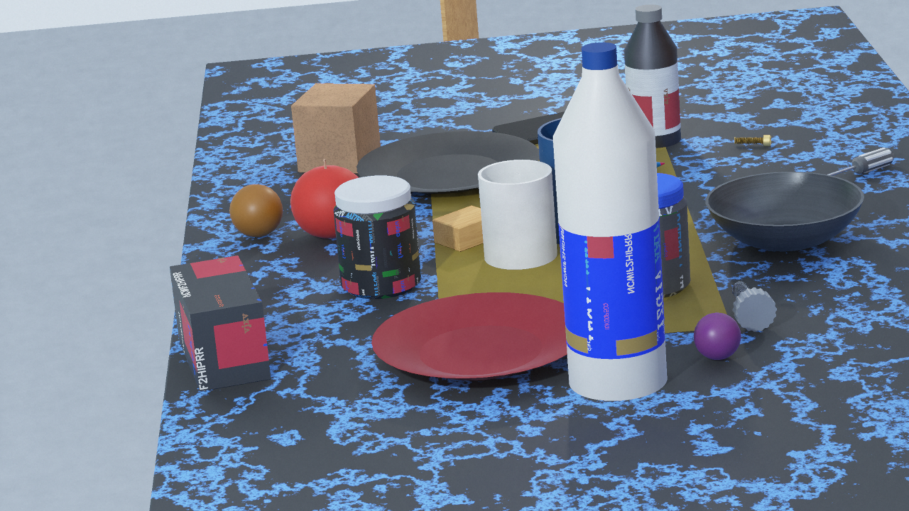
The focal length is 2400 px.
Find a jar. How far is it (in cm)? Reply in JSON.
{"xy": [376, 237], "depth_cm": 234.8}
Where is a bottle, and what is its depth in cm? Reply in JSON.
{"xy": [654, 74], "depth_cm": 270.8}
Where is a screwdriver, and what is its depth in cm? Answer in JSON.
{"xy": [869, 162], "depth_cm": 260.2}
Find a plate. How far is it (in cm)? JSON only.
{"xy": [474, 336], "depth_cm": 225.9}
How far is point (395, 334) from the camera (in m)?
2.25
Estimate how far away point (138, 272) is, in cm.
506.5
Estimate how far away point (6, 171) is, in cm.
577.0
